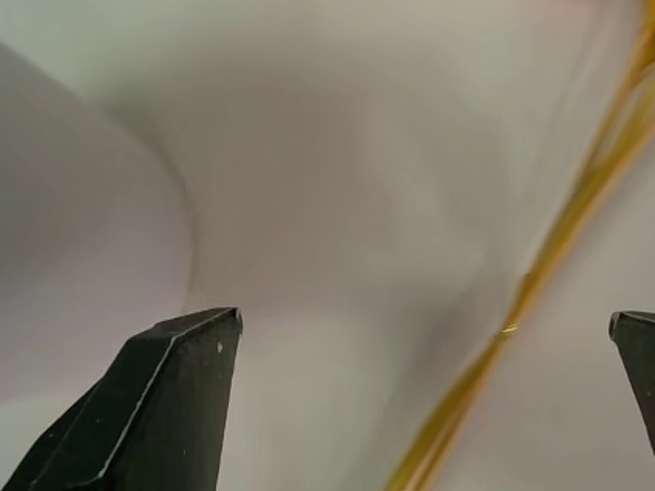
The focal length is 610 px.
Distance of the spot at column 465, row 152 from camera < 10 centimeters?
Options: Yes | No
No
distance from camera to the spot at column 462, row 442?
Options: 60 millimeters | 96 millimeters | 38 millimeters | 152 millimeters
152 millimeters
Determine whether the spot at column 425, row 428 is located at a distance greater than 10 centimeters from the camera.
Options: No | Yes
Yes
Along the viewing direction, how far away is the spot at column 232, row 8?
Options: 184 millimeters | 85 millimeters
184 millimeters
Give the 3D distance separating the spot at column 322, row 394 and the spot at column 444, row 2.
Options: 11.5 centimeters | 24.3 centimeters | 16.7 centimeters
11.5 centimeters
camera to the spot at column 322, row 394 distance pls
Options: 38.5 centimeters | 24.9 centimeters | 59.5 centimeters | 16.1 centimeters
16.1 centimeters
